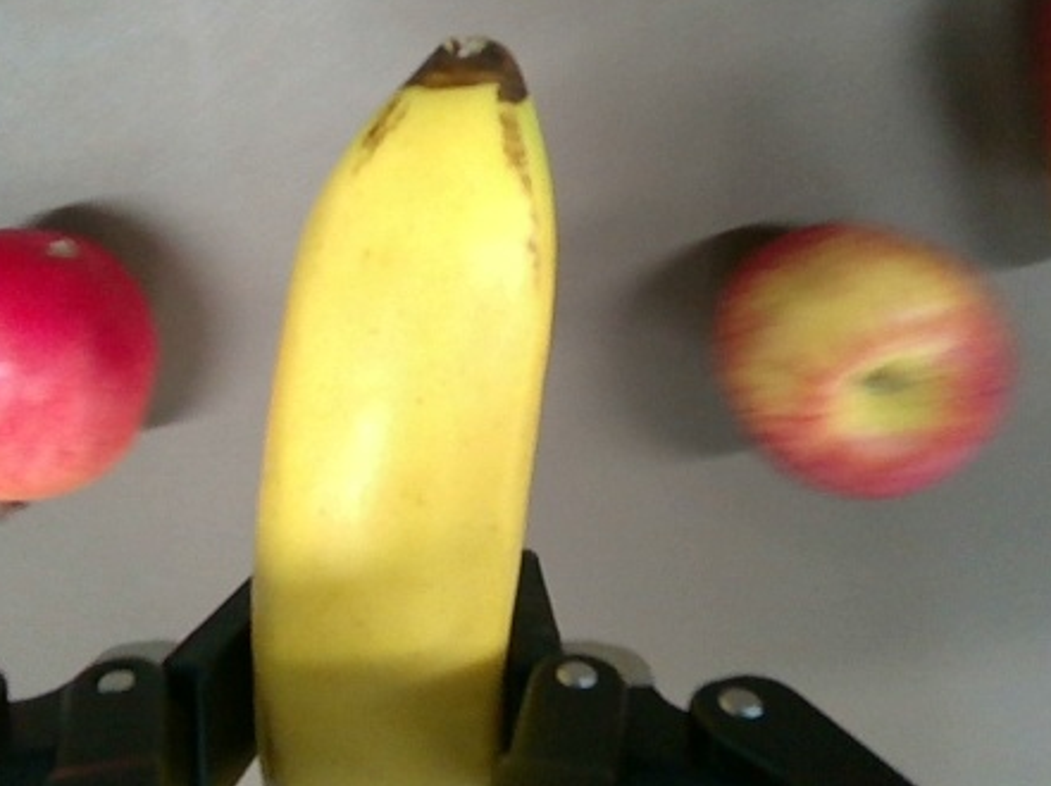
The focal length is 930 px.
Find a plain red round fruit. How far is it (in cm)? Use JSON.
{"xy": [13, 363], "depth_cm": 24.2}
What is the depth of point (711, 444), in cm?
31.6
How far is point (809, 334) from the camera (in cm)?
23.8
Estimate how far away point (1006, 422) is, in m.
0.31
